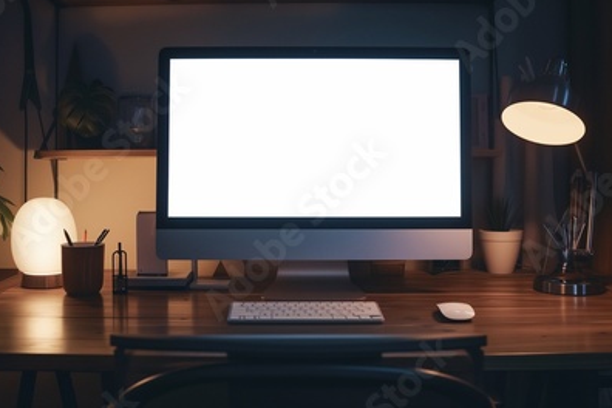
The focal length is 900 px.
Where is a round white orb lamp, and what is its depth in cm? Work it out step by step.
Location: (40, 241)
Edge pixels: (36, 288), (45, 198)
Span in the image = sqrt((45 - 36)**2 + (288 - 198)**2) = 90 px
True span ~ 18.5 cm
Depth = focal length * true span / span in the image = 900 * 18.5 / 90 = 185.0 cm
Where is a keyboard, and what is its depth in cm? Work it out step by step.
Location: (305, 312)
Edge pixels: (229, 312), (382, 314)
Span in the image = sqrt((382 - 229)**2 + (314 - 312)**2) = 153 px
True span ~ 26.8 cm
Depth = focal length * true span / span in the image = 900 * 26.8 / 153 = 157.6 cm
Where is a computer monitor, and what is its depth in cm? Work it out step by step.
Location: (314, 158)
Edge pixels: (159, 155), (469, 158)
Span in the image = sqrt((469 - 159)**2 + (158 - 155)**2) = 310 px
True span ~ 60.0 cm
Depth = focal length * true span / span in the image = 900 * 60.0 / 310 = 174.2 cm
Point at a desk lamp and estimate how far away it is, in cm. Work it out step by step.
Location: (558, 129)
Edge pixels: (549, 64), (580, 292)
Span in the image = sqrt((580 - 549)**2 + (292 - 64)**2) = 230 px
True span ~ 48.2 cm
Depth = focal length * true span / span in the image = 900 * 48.2 / 230 = 188.6 cm
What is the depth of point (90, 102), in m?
1.956
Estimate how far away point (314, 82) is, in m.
1.744
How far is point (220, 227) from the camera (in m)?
1.720
